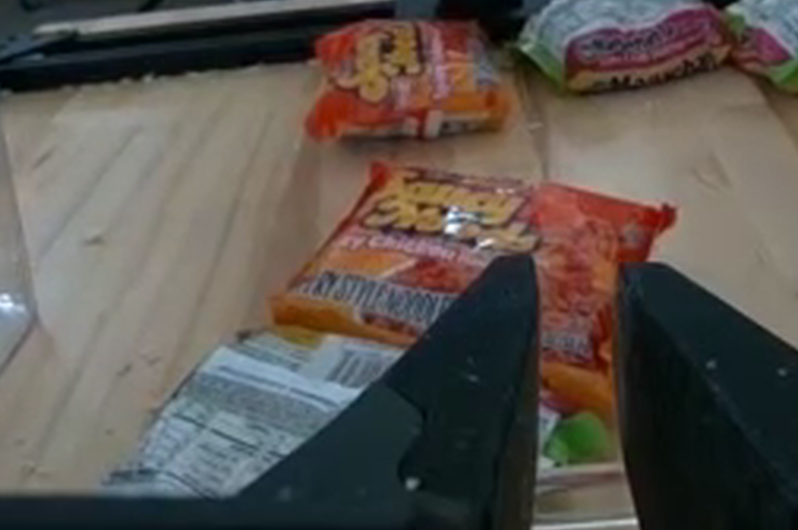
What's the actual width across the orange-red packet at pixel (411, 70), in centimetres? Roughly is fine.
11

